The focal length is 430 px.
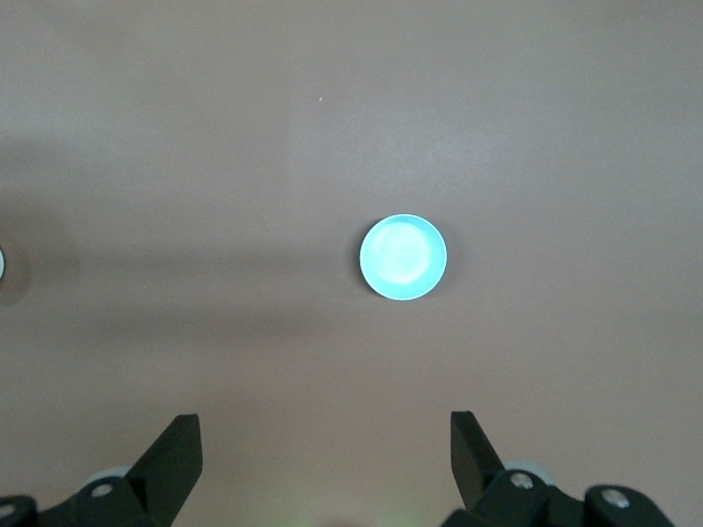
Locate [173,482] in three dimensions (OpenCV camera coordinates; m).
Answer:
(-0.055, 0.066, 0.127)

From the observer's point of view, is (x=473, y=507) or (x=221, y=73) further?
(x=221, y=73)

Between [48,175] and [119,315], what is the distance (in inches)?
8.82

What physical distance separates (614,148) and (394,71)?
13.23 inches

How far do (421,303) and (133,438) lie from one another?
1.636 ft

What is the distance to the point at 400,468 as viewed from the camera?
0.678m

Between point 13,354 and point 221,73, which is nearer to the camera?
point 221,73

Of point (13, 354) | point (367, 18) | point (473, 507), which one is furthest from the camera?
point (13, 354)

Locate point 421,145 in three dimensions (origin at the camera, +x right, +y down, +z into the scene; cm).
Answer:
(9.6, -17.2, 60.8)

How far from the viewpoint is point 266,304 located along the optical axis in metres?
0.643

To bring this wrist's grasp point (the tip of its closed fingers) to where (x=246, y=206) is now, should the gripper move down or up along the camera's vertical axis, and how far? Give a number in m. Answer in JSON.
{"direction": "up", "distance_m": 0.144}

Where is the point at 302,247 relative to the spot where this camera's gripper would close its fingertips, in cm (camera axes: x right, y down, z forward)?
(-6.6, -8.6, 46.6)

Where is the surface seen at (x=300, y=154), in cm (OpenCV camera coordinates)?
(-7.7, -15.8, 60.5)

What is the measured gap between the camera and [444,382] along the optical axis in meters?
0.667

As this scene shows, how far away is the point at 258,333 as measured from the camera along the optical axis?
64.9 centimetres

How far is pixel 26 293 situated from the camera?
0.630m

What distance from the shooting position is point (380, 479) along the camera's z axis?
2.230ft

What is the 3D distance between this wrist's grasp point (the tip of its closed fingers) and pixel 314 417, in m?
0.536

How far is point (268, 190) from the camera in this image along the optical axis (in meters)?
0.613

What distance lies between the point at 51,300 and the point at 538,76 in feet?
2.567

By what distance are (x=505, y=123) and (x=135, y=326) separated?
0.623m

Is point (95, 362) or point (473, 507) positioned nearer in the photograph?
point (473, 507)

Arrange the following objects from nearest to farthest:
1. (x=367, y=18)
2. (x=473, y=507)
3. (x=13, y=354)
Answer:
(x=473, y=507) < (x=367, y=18) < (x=13, y=354)

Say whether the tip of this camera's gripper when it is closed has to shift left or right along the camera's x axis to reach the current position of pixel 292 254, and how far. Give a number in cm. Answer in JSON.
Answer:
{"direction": "left", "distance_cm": 8.0}

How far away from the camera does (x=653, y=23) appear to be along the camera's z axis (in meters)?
0.581

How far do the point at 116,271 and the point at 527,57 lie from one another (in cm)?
66.7

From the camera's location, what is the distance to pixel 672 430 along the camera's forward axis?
2.257 feet
